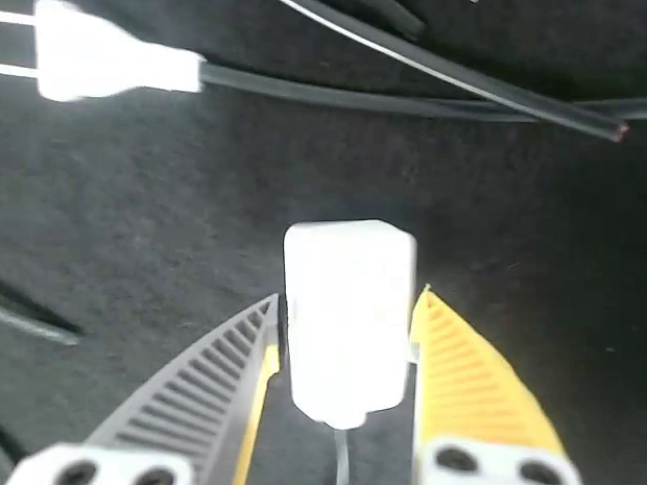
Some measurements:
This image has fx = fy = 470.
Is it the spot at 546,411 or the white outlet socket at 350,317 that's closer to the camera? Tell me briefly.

Should be the white outlet socket at 350,317.

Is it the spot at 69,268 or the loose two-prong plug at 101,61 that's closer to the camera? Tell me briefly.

Should be the loose two-prong plug at 101,61.

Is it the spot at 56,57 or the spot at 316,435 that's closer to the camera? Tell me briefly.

Should be the spot at 56,57.

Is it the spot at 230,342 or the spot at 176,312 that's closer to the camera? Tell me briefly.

Should be the spot at 230,342.

